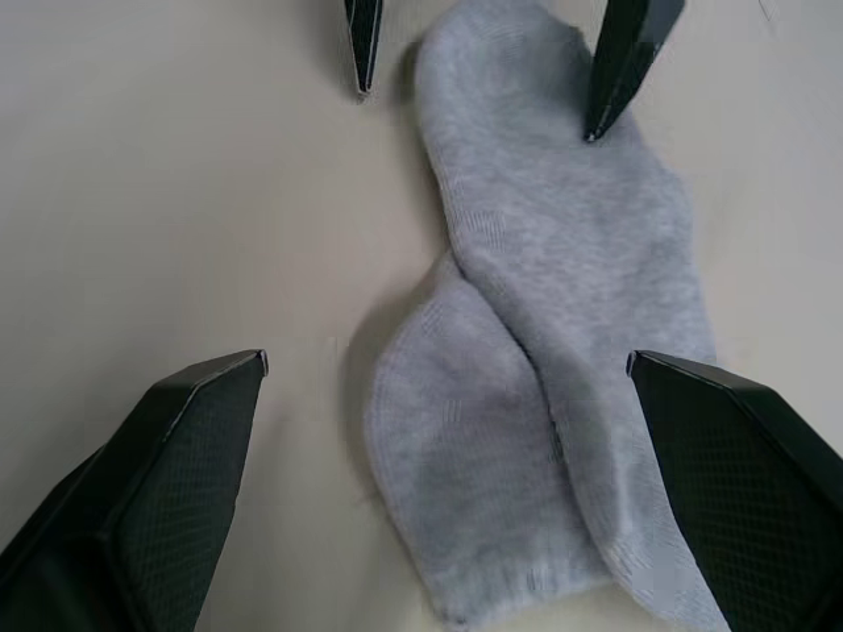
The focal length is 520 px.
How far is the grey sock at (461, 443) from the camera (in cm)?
10.9
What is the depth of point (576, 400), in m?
0.119
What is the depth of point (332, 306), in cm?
12.9
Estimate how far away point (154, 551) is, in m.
0.061
